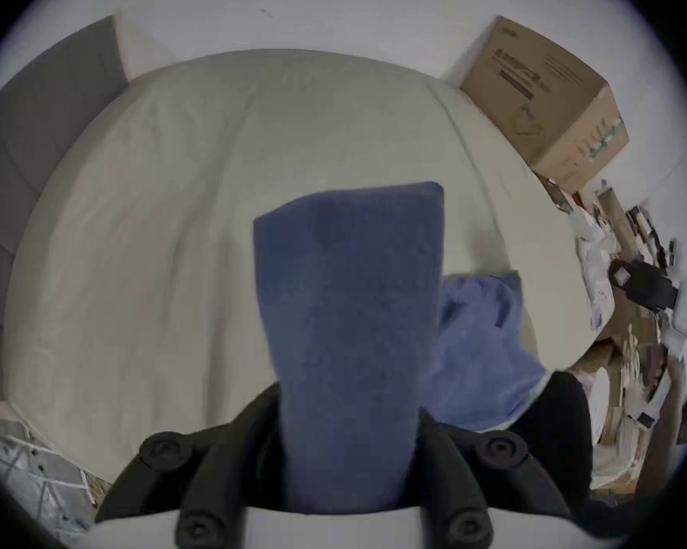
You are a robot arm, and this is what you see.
Looking at the surface at (x=214, y=85) and the surface at (x=205, y=185), what sits nearer the lens is the surface at (x=205, y=185).
In camera coordinates, the surface at (x=222, y=299) has a depth of 19.7 centimetres.
For the surface at (x=338, y=97) versus the surface at (x=253, y=353), closer to the camera is the surface at (x=253, y=353).
